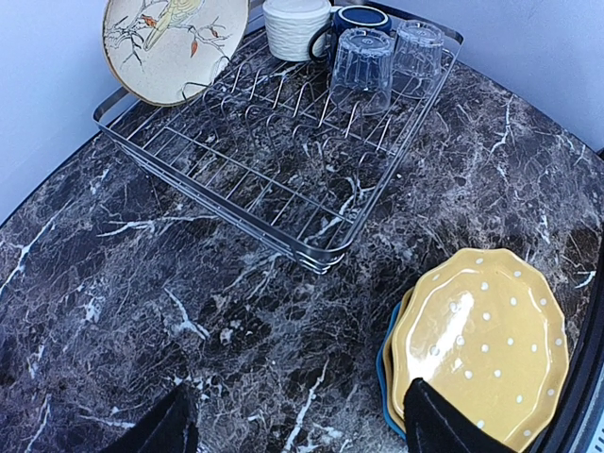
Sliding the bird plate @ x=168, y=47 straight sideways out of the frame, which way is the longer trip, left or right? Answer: Right
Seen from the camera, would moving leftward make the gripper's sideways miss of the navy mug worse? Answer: Yes
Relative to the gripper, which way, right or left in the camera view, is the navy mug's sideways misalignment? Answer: Right
